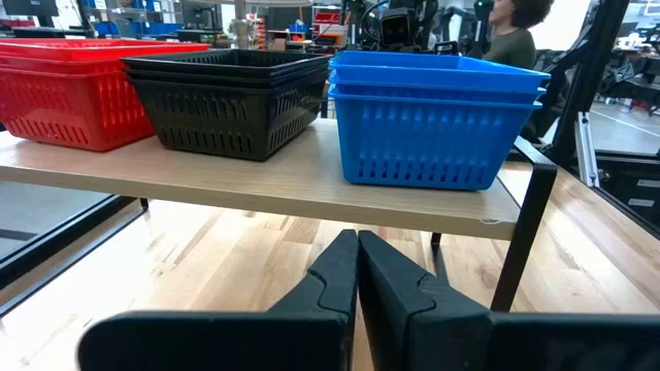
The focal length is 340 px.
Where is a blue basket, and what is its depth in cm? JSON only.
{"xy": [429, 143], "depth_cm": 19.5}
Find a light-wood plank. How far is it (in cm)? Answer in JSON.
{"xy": [294, 184], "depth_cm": 21.3}
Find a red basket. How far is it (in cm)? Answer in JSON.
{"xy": [69, 101], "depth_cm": 22.6}
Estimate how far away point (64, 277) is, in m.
0.346
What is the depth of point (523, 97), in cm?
17.0
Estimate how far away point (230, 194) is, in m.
0.201
